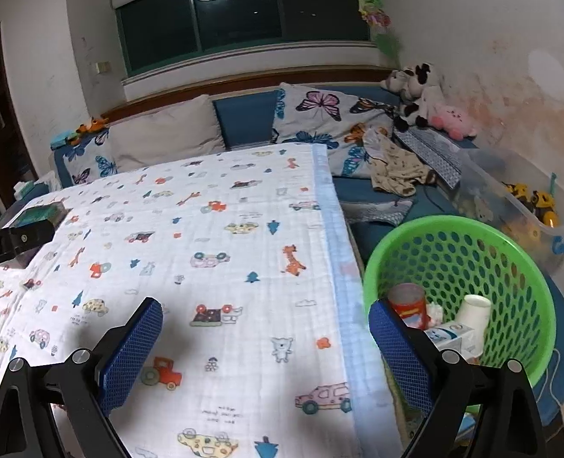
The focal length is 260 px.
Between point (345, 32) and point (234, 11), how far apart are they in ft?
2.903

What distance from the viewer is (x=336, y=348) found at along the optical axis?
21.8 centimetres

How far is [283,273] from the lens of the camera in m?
0.299

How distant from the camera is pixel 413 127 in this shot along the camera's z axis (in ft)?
3.586

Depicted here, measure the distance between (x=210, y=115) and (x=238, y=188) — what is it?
89.6 centimetres

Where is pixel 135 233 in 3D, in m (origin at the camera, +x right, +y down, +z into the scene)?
(-0.245, 0.009, 0.396)

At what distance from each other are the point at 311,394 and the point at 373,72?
1721 millimetres

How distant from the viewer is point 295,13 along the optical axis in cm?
154.3

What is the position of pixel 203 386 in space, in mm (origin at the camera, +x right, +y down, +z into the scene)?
(-68, 140, 196)

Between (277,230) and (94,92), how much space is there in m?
1.838

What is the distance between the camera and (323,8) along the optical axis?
1510 mm

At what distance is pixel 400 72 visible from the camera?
1118 mm

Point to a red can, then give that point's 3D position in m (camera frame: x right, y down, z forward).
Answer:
(407, 304), at (0.170, 0.101, 0.317)

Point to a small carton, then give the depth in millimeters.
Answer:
(452, 334), 269 millimeters

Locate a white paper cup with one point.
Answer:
(473,310)

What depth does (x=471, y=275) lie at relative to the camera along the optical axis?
33.8cm

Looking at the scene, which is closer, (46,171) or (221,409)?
(221,409)

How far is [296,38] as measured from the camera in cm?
166.4

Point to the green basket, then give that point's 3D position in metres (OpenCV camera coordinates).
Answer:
(461, 289), at (0.300, 0.101, 0.359)

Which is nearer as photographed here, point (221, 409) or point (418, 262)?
point (221, 409)
